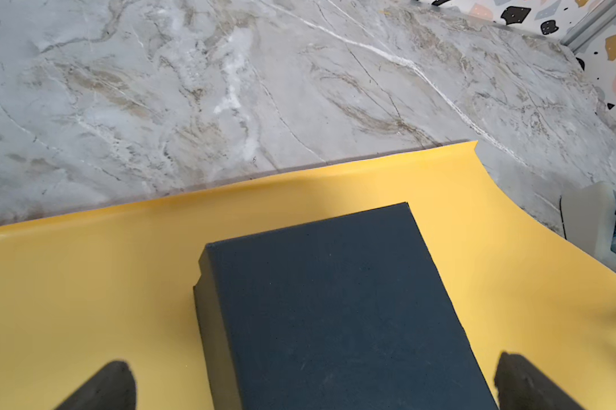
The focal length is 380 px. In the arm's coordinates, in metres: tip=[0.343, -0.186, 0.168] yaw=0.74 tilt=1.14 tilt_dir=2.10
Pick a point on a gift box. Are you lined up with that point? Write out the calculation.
Gift box: at (339, 338)
Spot straight below the gripper: (236, 407)
Offset right in the picture: about 0.045 m
Offset up in the picture: about 0.027 m
Picture right, in the arm's axes = (cos(yaw), sin(yaw)) = (cos(0.74), sin(0.74)) = (0.738, 0.674)
Picture up, in the arm's axes = (-sin(yaw), cos(yaw)) = (-0.674, 0.738)
Move = offset right * picture right + offset up * picture up = 0.045 * (0.738, 0.674) + 0.027 * (-0.674, 0.738) = (0.015, 0.050) m
Goal = tip + move = (0.343, -0.186) + (0.015, 0.050) = (0.358, -0.136) m
Length of the move = sqrt(0.015^2 + 0.050^2) = 0.052 m
Lined up (within 0.02 m)? 0.052 >= 0.02, so no
